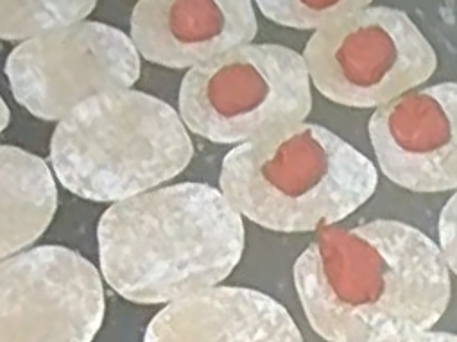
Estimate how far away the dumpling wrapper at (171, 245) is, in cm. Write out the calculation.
Opposite edges: (97, 244), (244, 244)
True size ≈ 8.6 cm
Apparent size = 244 - 97 = 147 px
Focal length ≈ 1110 px
Distance = focal length · true size / apparent size = 1110 · 8.6 / 147 = 64.9 cm
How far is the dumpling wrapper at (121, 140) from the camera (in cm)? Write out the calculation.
Opposite edges: (50, 147), (193, 147)
True size ≈ 8.9 cm
Apparent size = 193 - 50 = 143 px
Distance = focal length · true size / apparent size = 1110 · 8.9 / 143 = 69.1 cm
